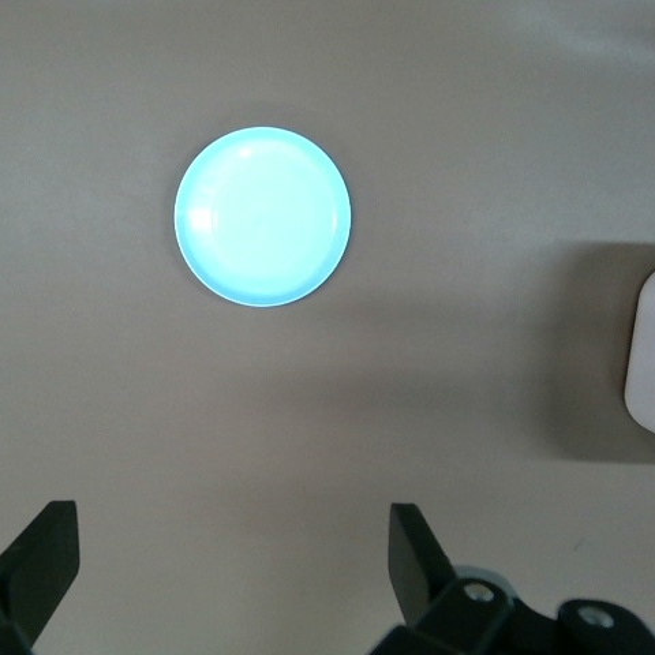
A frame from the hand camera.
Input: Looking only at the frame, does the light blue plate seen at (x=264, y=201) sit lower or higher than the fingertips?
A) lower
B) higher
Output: B
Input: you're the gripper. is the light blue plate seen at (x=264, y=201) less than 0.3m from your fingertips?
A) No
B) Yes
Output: A
